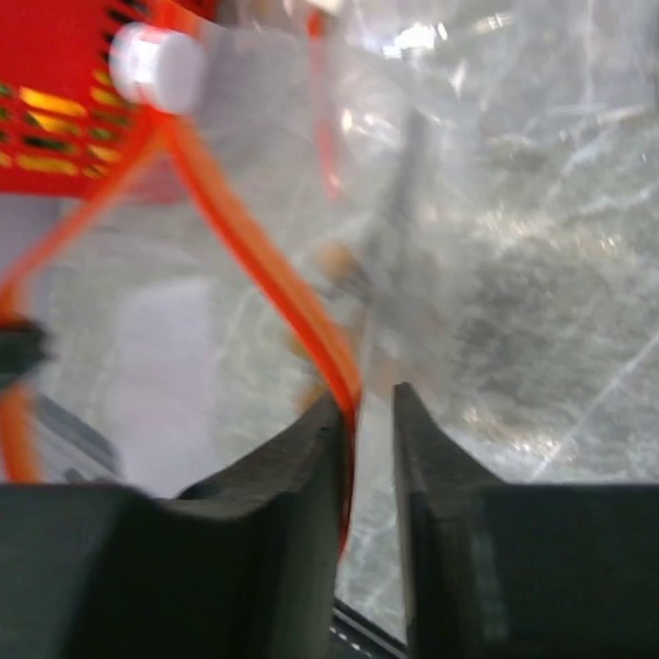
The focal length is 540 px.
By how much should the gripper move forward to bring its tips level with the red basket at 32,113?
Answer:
~0.282 m
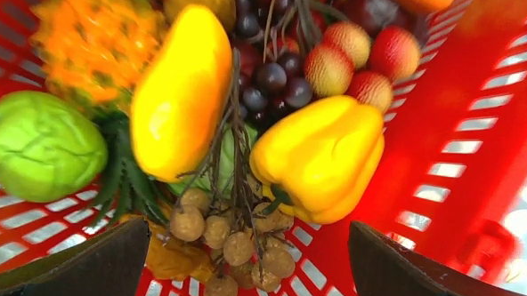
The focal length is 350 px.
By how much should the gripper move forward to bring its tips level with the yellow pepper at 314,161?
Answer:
~0.067 m
